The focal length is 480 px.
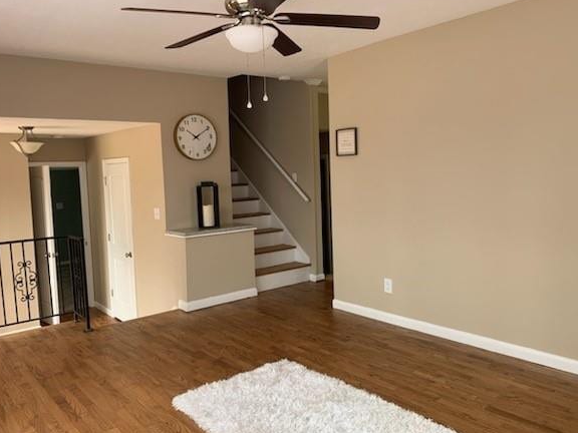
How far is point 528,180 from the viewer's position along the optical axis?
3242 mm

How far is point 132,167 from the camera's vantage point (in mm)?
5615

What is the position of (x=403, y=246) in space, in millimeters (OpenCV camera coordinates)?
(972, 250, 4102)

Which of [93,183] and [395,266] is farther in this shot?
[93,183]

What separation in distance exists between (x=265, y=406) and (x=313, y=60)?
3.20 meters

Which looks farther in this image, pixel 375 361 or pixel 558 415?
pixel 375 361

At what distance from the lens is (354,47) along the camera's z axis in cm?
423

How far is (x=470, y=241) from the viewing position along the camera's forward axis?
3626 millimetres

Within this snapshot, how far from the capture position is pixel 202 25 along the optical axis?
3.45 m

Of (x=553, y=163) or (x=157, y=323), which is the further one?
(x=157, y=323)

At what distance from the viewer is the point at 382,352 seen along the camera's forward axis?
12.0 ft

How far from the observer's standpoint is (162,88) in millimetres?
4935

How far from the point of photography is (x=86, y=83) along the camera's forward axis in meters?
4.46

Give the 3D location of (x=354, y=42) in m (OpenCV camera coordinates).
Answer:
(0.55, -1.46, 4.06)

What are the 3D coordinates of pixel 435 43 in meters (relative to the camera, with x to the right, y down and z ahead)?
(1.12, -1.32, 3.69)

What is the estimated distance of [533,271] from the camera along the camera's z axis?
129 inches

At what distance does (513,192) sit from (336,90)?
1911 millimetres

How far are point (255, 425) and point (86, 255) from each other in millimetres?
5260

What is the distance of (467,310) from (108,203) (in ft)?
15.2

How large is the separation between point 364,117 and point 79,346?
3101 millimetres

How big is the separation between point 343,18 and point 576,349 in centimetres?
255

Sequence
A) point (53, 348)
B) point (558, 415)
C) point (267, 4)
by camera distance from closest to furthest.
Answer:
1. point (267, 4)
2. point (558, 415)
3. point (53, 348)

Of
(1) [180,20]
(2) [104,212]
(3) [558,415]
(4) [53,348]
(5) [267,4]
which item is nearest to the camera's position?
(5) [267,4]
